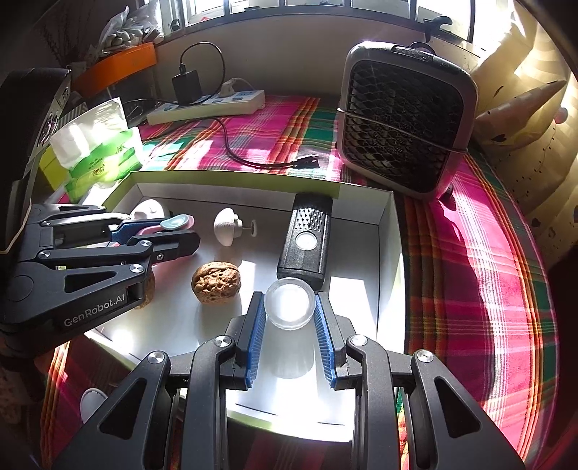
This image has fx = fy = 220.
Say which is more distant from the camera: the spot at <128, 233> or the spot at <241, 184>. The spot at <241, 184>
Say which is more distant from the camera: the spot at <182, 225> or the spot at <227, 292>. The spot at <182, 225>
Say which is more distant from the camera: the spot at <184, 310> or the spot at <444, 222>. The spot at <444, 222>
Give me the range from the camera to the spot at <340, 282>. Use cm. 13.8 centimeters
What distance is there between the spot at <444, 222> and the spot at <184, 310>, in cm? 22.5 centimeters
